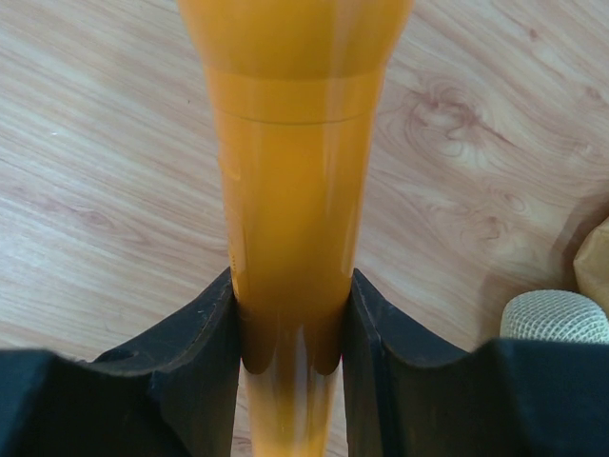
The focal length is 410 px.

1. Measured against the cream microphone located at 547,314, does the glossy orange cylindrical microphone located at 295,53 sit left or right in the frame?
left
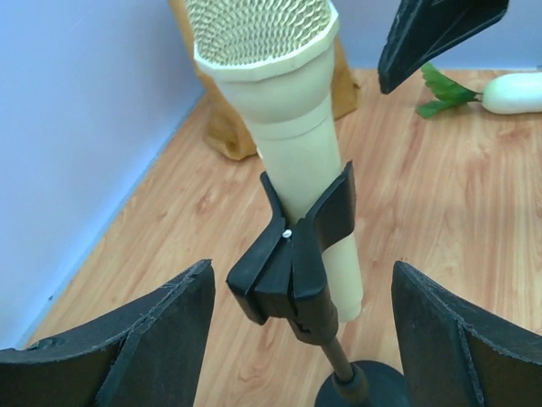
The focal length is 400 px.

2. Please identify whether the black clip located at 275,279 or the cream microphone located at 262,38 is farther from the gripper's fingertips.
the cream microphone
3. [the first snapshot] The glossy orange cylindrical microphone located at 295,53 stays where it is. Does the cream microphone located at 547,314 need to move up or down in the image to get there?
up
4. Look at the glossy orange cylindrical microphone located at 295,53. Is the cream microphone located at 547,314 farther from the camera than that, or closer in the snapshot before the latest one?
farther
